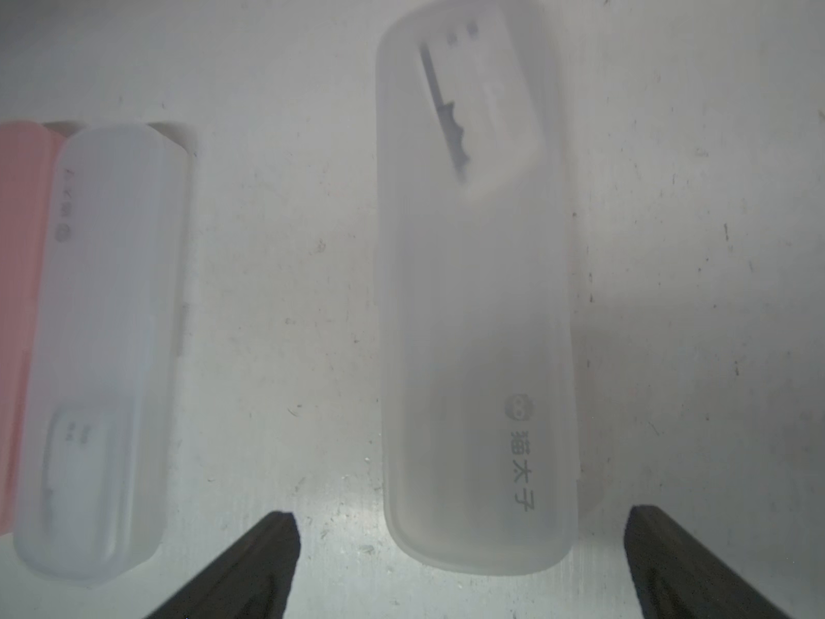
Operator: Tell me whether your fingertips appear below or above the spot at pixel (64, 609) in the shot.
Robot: above
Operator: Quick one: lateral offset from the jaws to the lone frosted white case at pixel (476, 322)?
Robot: 1.5 centimetres to the right
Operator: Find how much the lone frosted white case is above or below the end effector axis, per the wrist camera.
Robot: 2.0 centimetres up
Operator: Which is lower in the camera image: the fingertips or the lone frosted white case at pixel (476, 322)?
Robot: the fingertips
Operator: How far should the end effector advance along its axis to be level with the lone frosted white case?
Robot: 7.0 centimetres
